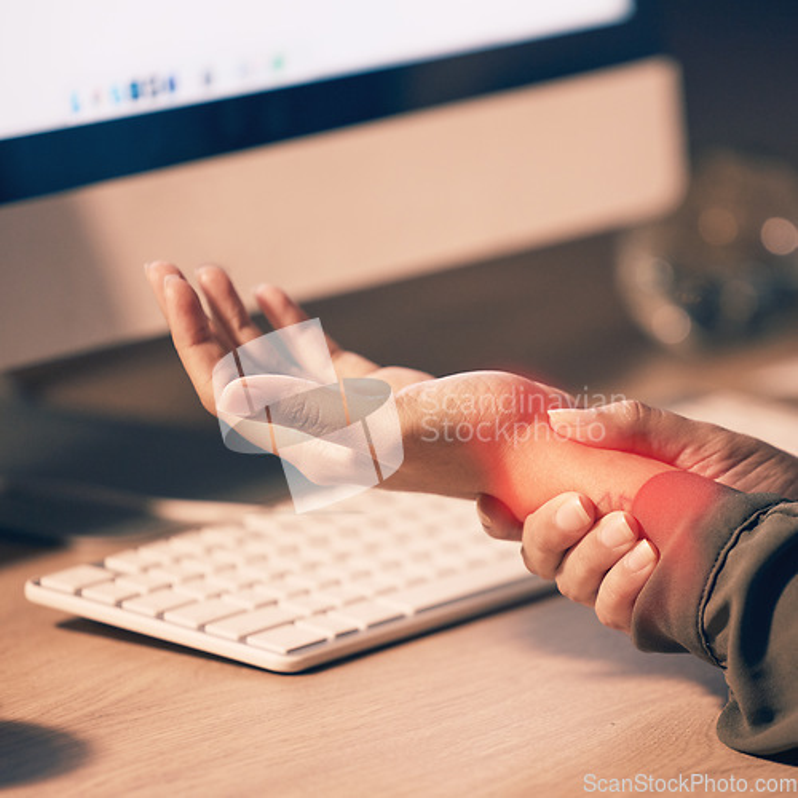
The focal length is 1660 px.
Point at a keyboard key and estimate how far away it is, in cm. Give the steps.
Pixel: (251, 623)
Edge pixels: (206, 631), (299, 613)
Apparent span = sqrt((299 - 206)^2 + (631 - 613)^2) = 95 px
True span: about 3.5 cm
Distance from the camera = focal length * true span / apparent span = 1660 * 3.5 / 95 = 61.2 cm
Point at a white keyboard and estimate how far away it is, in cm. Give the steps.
Pixel: (304, 581)
Edge pixels: (35, 600), (548, 586)
Apparent span = sqrt((548 - 35)^2 + (600 - 586)^2) = 513 px
True span: about 20.2 cm
Distance from the camera = focal length * true span / apparent span = 1660 * 20.2 / 513 = 65.4 cm
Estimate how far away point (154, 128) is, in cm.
75.2
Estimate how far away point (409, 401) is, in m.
0.59
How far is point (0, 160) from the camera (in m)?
0.71
